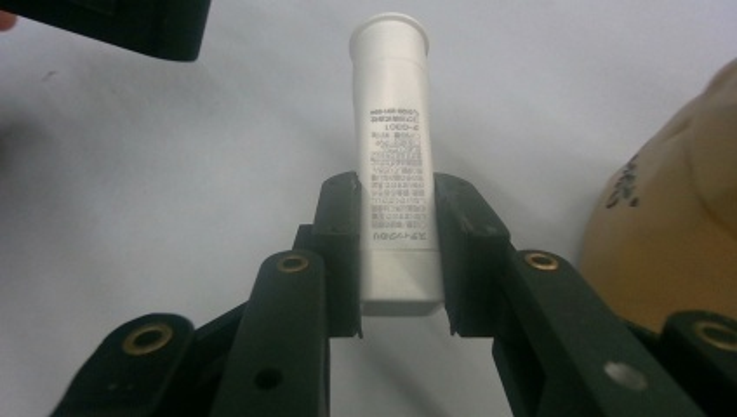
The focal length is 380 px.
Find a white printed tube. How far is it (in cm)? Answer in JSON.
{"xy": [400, 254], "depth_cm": 8.2}
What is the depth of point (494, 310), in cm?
7.6
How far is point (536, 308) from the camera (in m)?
0.060
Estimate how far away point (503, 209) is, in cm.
14.8
